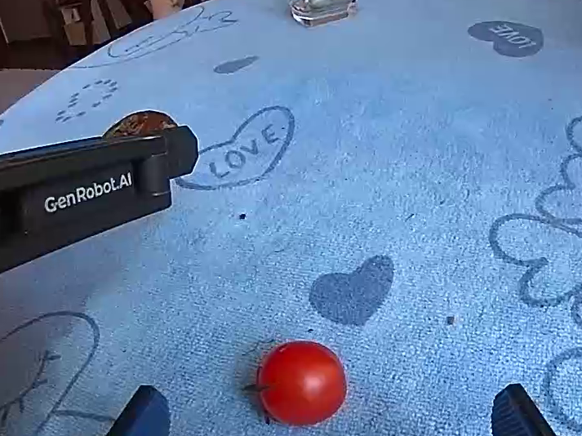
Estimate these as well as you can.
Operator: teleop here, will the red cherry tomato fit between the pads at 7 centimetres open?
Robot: Yes.
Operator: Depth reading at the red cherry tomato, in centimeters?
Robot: 14.7
